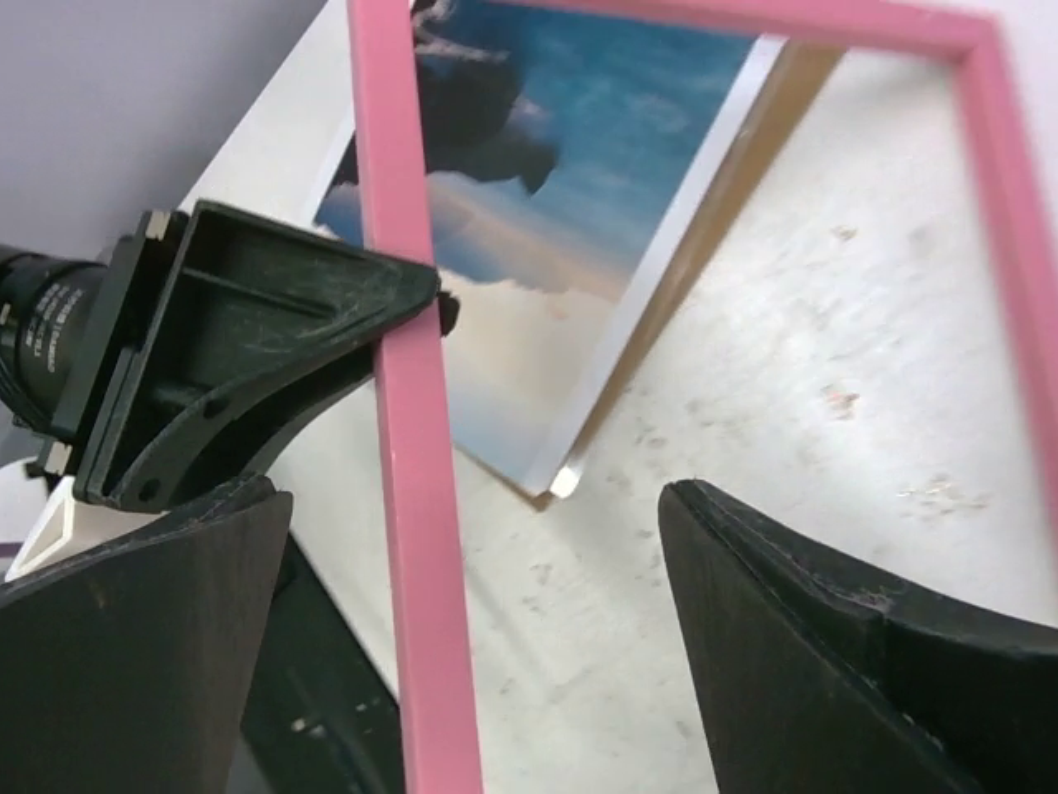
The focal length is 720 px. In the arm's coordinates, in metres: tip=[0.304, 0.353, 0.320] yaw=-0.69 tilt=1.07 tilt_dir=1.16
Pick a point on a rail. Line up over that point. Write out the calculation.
Rail: at (392, 248)
Spot straight below the gripper: (716, 488)
Gap right in the picture ≈ -0.061 m
Gap up in the picture ≈ 0.079 m
Picture right, in the arm's axes = (cos(yaw), sin(yaw)) = (cos(-0.69), sin(-0.69)) = (0.771, -0.637)
Picture up, in the arm's axes = (-sin(yaw), cos(yaw)) = (0.637, 0.771)
Move = gap right × picture right + gap up × picture up = -0.061 × (0.771, -0.637) + 0.079 × (0.637, 0.771) = (0.003, 0.100) m
New position = tip + move = (0.304, 0.353) + (0.003, 0.100) = (0.307, 0.453) m
Length of the move = √(0.003² + 0.100²) = 0.100 m
Lined up before moving (within 0.02 m)? 0.100 ≥ 0.02, so no
